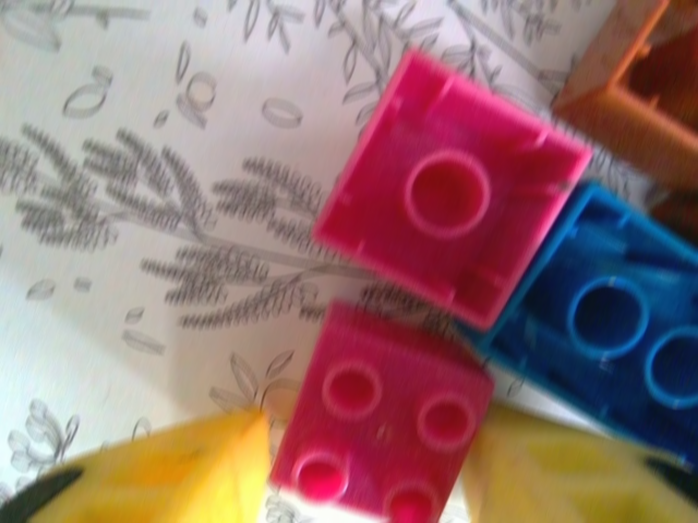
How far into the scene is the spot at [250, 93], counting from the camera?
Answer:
3.3 inches
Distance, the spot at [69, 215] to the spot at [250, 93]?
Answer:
1.8 inches
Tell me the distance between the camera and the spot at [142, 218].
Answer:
3.5 inches
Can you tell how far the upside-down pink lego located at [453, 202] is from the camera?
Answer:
2.9 inches
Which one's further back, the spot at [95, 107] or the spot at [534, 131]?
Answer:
The spot at [95, 107]
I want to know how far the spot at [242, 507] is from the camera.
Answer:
2.8 inches
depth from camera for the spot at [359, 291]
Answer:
3.5 inches
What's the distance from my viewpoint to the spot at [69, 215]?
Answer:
3.4 inches
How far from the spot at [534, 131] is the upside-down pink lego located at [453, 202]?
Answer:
0.7 inches
